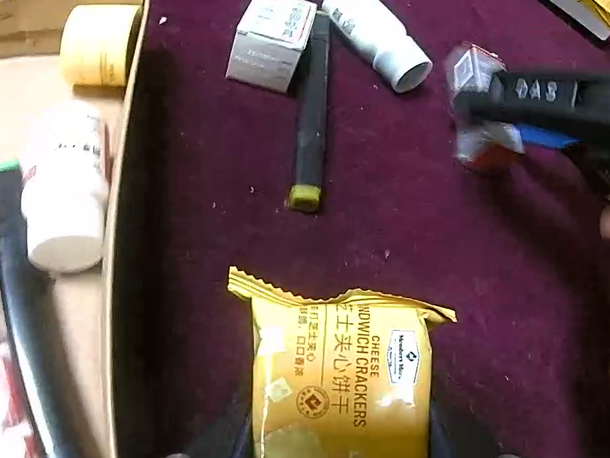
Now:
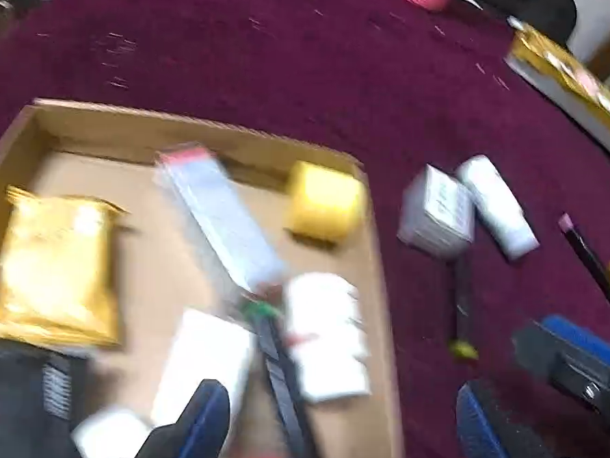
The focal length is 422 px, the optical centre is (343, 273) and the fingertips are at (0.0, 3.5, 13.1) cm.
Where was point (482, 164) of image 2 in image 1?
out of view
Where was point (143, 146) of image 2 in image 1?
out of view
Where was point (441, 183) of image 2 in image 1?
out of view
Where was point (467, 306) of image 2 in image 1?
[309, 136]
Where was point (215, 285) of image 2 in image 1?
out of view
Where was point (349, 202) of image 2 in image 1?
[124, 32]
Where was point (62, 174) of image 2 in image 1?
out of view
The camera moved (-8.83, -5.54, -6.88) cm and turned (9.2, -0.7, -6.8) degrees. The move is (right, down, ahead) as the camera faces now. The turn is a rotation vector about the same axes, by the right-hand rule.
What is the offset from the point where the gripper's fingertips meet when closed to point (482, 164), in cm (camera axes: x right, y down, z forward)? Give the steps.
In image 1: out of view, so can't triangulate
Depth by eye ≈ 31.7 cm
Right of the camera ≈ 11.1 cm
Down from the camera ≈ -8.7 cm
Offset = (right, down, depth) - fingertips = (11.1, -8.7, 31.7) - (0.0, 3.5, 13.1) = (11.1, -12.2, 18.6) cm
If I closed now, would that point be between the fingertips? no
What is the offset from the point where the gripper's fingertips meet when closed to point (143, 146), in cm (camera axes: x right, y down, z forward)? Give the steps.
In image 1: out of view, so can't triangulate
Depth by eye ≈ 21.6 cm
Right of the camera ≈ -11.6 cm
Down from the camera ≈ -7.3 cm
Offset = (right, down, depth) - fingertips = (-11.6, -7.3, 21.6) - (0.0, 3.5, 13.1) = (-11.6, -10.8, 8.5) cm
If I closed now, would that point be between the fingertips? no
